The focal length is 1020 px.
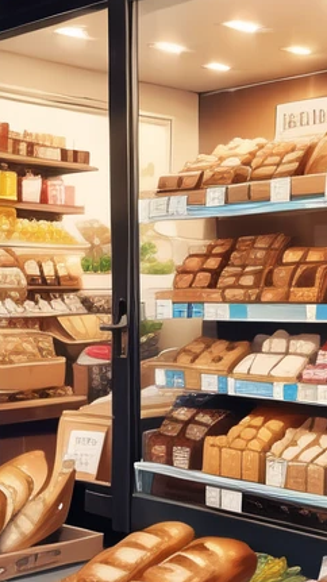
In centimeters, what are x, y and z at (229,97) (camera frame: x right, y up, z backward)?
(25, 74, -403)

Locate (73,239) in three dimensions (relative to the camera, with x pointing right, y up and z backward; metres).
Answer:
(-0.57, 0.32, -6.48)

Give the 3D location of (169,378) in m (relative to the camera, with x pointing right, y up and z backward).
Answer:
(0.02, -0.30, -3.42)

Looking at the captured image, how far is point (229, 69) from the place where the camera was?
13.4 feet

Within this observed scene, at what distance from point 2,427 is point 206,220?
63.1 inches

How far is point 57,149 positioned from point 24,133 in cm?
22

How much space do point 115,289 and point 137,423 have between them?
458 mm

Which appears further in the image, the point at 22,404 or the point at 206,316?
the point at 22,404

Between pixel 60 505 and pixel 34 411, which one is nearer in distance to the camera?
pixel 60 505

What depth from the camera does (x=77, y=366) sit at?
18.5 ft

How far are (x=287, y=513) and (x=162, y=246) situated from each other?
3.42ft

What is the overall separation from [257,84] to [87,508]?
5.78 ft

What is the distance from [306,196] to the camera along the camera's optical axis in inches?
119

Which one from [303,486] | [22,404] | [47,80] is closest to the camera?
[303,486]

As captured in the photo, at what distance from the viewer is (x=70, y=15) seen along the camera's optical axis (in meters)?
3.71

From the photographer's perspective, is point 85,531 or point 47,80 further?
point 47,80

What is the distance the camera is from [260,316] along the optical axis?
10.3 feet

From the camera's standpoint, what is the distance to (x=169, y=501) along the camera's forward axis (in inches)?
131

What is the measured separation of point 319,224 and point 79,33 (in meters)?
2.15

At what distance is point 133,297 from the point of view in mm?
3411

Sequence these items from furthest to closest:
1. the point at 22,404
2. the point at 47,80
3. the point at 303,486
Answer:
the point at 47,80 → the point at 22,404 → the point at 303,486

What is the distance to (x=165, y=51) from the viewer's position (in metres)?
3.82

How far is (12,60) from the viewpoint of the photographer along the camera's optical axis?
18.8 ft
